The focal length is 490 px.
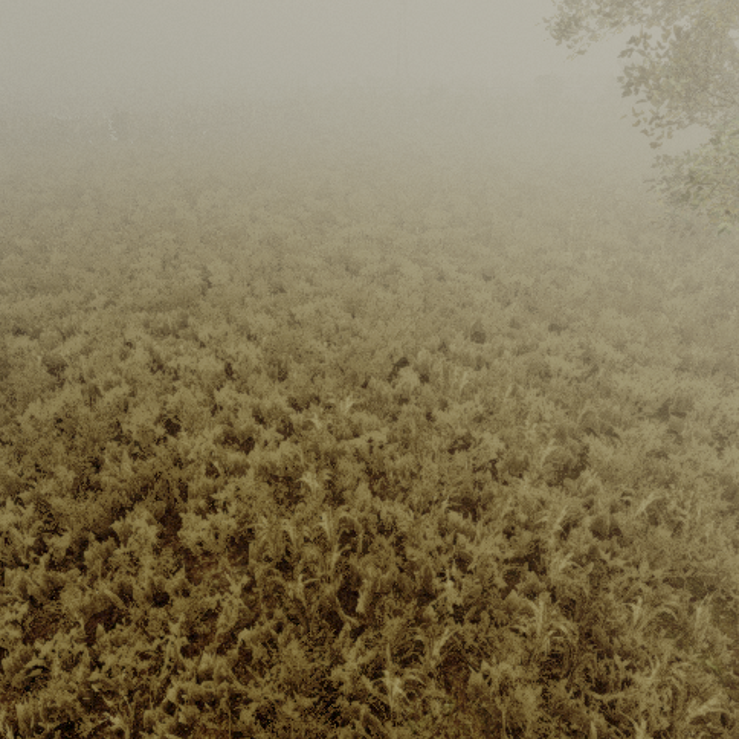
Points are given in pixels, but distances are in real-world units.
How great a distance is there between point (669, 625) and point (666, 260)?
889 centimetres

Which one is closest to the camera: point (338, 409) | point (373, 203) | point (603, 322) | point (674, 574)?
point (674, 574)

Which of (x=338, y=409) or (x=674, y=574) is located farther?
(x=338, y=409)

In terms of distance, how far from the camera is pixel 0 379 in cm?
774

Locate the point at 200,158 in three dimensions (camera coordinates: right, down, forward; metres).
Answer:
(-8.23, -10.31, 22.40)

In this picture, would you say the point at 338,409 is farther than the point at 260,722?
Yes

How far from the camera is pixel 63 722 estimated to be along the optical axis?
4.02 metres

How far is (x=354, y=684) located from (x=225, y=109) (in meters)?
30.7

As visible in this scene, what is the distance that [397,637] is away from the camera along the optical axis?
15.1ft

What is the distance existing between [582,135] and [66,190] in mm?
24716

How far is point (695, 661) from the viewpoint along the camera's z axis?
4920 millimetres

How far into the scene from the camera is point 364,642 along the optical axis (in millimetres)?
4474

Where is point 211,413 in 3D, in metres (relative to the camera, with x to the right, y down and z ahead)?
(-2.47, 0.66, 7.44)

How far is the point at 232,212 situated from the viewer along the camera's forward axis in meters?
14.4

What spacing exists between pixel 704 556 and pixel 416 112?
3157cm

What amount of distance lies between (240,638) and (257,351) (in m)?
4.32

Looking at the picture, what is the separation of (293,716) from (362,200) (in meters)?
14.0

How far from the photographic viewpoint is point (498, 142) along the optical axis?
78.3 ft

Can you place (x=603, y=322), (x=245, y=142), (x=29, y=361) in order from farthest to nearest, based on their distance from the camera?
(x=245, y=142) > (x=603, y=322) > (x=29, y=361)

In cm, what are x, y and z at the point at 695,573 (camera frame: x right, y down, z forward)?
(320, 199, 532)

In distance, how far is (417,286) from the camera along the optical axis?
1035 cm

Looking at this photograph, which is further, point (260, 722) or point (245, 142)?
point (245, 142)

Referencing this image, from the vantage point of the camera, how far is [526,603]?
16.1ft
